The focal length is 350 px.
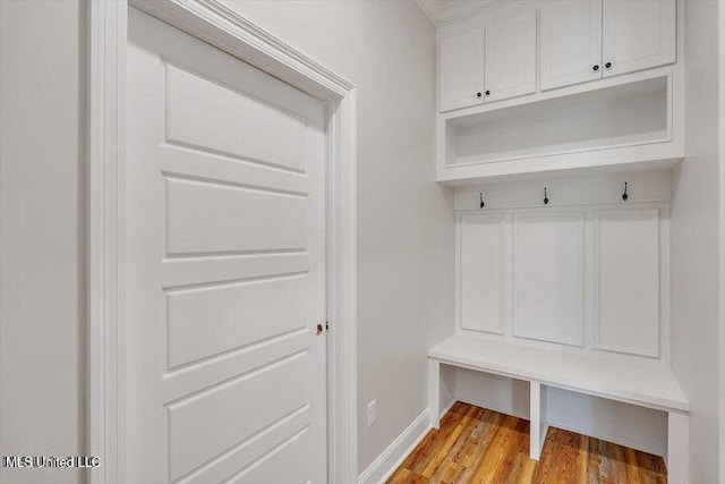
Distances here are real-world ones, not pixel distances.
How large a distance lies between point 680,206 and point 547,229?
0.71 m

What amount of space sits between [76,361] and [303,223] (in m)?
0.89

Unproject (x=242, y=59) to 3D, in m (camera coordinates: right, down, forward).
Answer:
(-0.43, -0.66, 1.24)

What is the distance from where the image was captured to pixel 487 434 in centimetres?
230

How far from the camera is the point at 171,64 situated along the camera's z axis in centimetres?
106

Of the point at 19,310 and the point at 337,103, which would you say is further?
the point at 337,103

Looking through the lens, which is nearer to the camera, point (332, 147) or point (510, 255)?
point (332, 147)

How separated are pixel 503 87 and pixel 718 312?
1.61m

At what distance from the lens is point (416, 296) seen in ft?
7.31

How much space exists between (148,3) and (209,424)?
1.29 metres

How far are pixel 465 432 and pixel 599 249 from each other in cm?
150

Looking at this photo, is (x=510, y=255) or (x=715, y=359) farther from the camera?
(x=510, y=255)

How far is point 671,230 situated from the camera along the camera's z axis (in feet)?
6.66

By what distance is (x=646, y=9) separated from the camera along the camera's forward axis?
5.92 ft

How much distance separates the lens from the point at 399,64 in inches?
80.5

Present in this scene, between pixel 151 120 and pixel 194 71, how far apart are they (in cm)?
23

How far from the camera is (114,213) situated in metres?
0.83

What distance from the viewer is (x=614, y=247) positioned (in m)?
2.21

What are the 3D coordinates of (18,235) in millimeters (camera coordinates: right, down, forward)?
(-713, -14, 717)

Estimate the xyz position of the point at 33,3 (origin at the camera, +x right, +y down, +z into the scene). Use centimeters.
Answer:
(-70, -51, 74)

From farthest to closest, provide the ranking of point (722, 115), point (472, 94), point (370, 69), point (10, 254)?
point (472, 94)
point (370, 69)
point (722, 115)
point (10, 254)

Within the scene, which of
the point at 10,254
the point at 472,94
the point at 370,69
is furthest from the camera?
the point at 472,94

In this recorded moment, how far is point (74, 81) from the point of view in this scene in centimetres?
79
